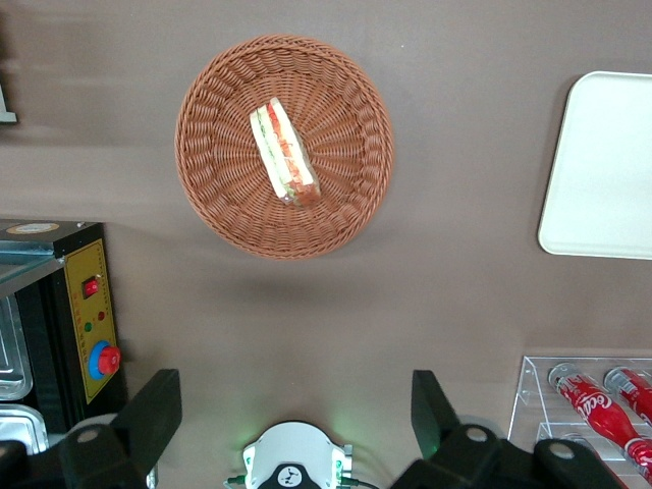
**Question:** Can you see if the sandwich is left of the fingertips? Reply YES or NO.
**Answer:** YES.

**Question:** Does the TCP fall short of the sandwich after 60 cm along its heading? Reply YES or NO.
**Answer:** NO.

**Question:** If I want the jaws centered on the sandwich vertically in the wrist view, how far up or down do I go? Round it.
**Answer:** Nudge it 9 cm up.

